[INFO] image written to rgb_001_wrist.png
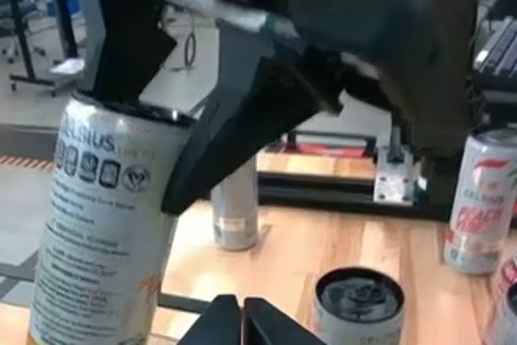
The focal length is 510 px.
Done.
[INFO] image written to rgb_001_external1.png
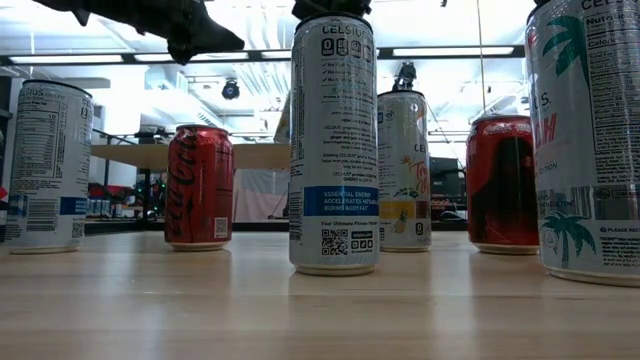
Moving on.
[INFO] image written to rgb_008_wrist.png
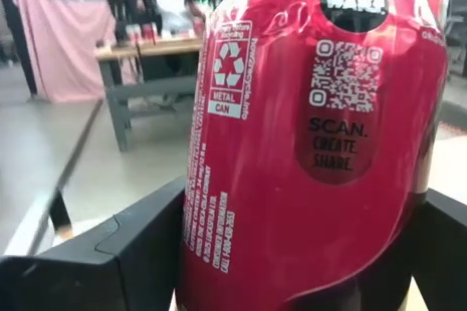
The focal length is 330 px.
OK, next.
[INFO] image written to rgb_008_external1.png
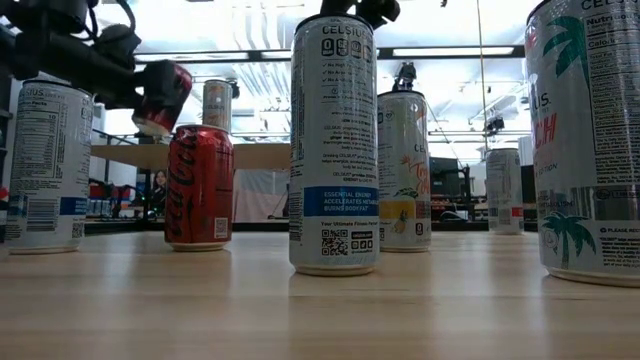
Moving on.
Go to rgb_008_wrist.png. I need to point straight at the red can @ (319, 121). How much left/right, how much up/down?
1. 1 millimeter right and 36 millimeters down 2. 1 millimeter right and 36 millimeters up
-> 2
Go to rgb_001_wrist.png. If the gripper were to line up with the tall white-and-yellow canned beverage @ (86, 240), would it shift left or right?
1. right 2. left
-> 2
